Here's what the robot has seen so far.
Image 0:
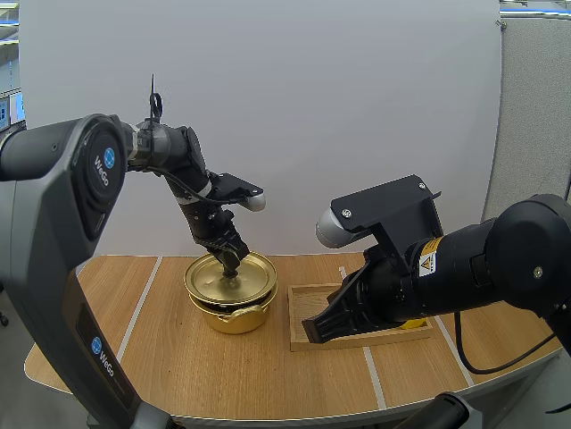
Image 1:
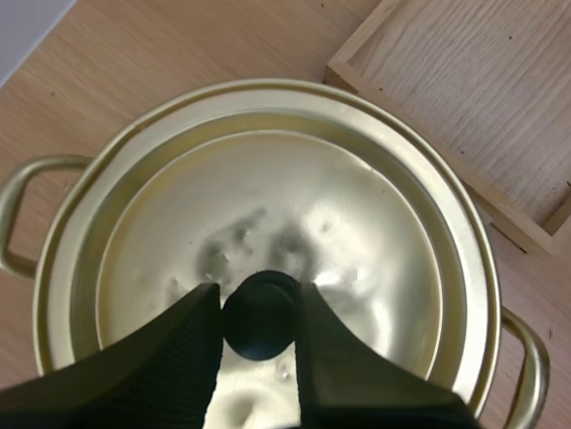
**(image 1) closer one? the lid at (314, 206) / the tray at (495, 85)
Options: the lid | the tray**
the lid

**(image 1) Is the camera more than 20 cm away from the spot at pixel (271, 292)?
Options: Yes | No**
No

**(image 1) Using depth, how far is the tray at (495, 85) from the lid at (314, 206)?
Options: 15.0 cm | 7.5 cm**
15.0 cm

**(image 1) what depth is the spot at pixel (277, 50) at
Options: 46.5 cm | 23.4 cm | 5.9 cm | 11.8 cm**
23.4 cm

